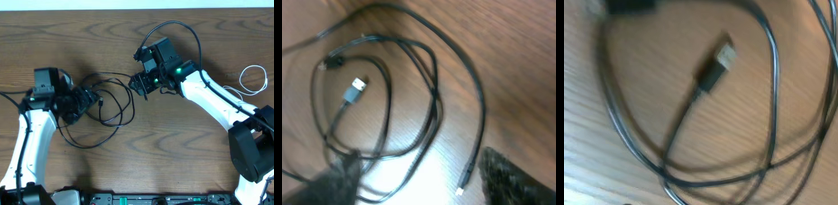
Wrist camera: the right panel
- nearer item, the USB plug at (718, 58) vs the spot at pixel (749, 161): USB plug at (718, 58)
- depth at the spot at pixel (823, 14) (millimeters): 218
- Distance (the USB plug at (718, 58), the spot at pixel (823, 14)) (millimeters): 93
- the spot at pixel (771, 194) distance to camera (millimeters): 247
